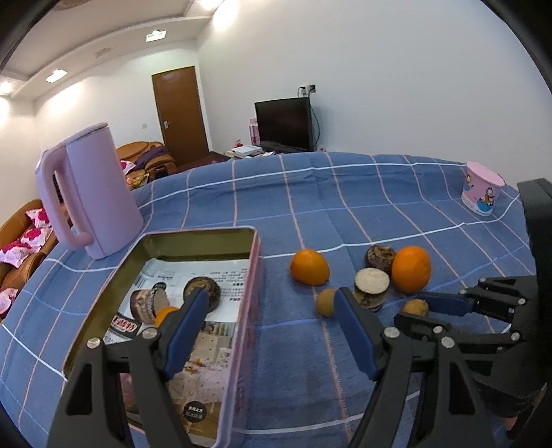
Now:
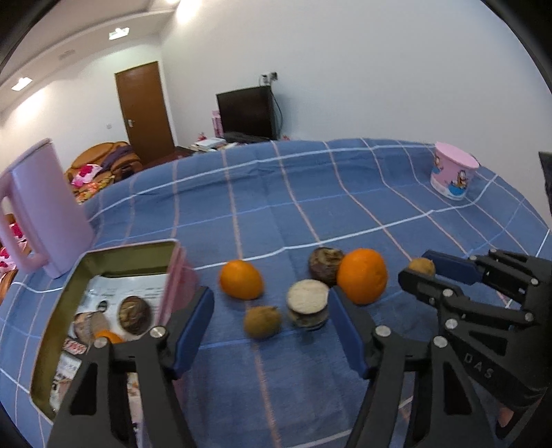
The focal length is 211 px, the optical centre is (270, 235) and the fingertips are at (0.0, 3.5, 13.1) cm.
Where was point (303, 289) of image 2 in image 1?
[367, 275]
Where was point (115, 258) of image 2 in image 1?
[176, 242]
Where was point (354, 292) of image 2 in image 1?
[406, 280]
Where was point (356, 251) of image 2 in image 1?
[406, 248]
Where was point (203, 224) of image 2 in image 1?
[263, 220]
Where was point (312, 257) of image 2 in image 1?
[369, 252]
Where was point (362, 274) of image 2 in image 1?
[413, 266]
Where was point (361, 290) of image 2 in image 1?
[411, 279]
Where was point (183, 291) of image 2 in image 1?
[258, 275]
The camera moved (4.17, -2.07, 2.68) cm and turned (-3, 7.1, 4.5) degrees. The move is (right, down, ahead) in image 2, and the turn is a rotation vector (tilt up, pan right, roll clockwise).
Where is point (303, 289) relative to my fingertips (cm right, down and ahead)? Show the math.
In image 1: (367, 275)
Lens distortion: too large to triangulate
Depth by eye ≈ 15.4 cm
Right of the camera = (x - centre x) · depth / focal length = (303 - 270) · 15.4 / 211 = 2.4 cm
Down from the camera = (y - centre y) · depth / focal length = (289 - 235) · 15.4 / 211 = 3.9 cm
Offset = (right, down, depth) - fingertips = (2.4, 3.9, 15.4) - (0.0, 3.5, 13.1) = (2.4, 0.4, 2.3) cm
Between the fingers? no
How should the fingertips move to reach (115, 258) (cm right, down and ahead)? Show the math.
In image 1: (176, 242)
Lens distortion: too large to triangulate
Depth by eye ≈ 19.3 cm
Right of the camera ≈ -17.6 cm
Down from the camera ≈ 2.6 cm
Offset = (right, down, depth) - fingertips = (-17.6, 2.6, 19.3) - (0.0, 3.5, 13.1) = (-17.6, -0.9, 6.2) cm
Between the fingers? no
